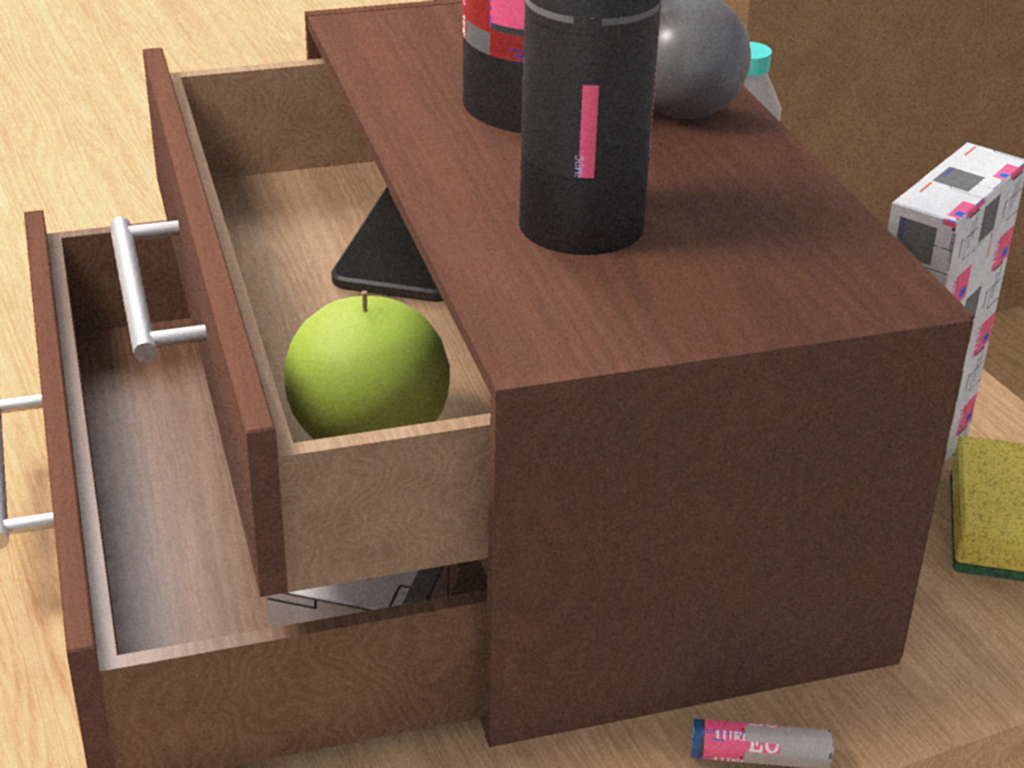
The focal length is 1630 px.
Between pixel x=16, y=21 and pixel x=535, y=601, the lens is nearest to pixel x=535, y=601.
For the ball at pixel x=699, y=58 versus pixel x=237, y=61, closer to the camera is the ball at pixel x=699, y=58.
The distance of the battery at pixel x=761, y=744 from the ball at pixel x=699, y=58 is about 13.6 inches.
The distance from pixel x=16, y=21 to pixel x=237, y=61 is 9.2 inches.
Depth-wise, of pixel x=191, y=479 and the battery at pixel x=761, y=744, the nearer is the battery at pixel x=761, y=744.
